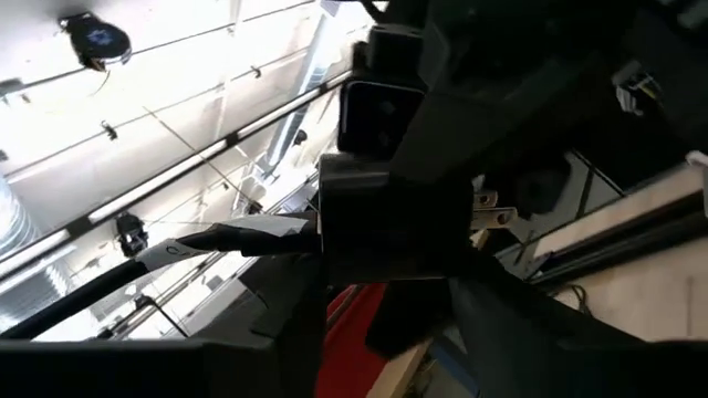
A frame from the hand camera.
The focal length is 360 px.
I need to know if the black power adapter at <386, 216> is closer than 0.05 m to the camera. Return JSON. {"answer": false}
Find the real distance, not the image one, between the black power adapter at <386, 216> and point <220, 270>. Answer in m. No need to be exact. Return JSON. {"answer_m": 4.94}
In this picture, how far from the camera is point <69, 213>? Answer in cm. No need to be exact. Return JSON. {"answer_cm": 314}
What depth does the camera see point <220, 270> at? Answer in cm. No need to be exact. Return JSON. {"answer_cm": 463}
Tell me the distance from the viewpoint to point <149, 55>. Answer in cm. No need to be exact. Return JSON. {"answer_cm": 288}
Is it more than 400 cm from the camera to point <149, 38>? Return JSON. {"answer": false}
